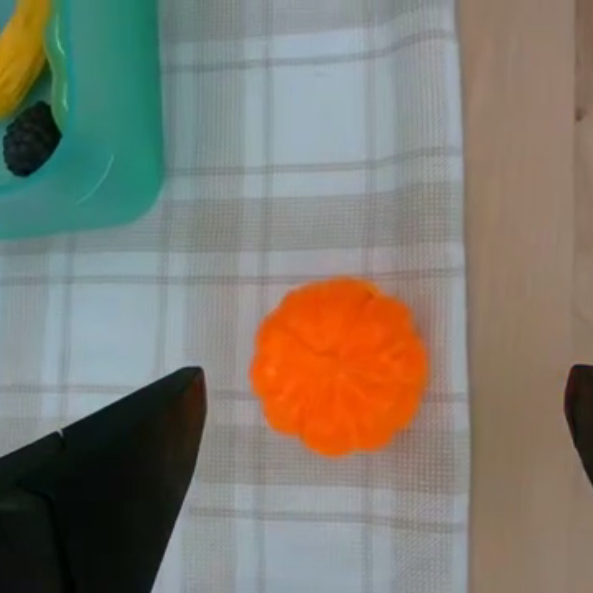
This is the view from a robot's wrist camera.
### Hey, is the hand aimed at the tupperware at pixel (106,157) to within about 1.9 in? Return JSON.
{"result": false}

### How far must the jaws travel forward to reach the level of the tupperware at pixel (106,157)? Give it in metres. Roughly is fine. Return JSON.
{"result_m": 0.05}

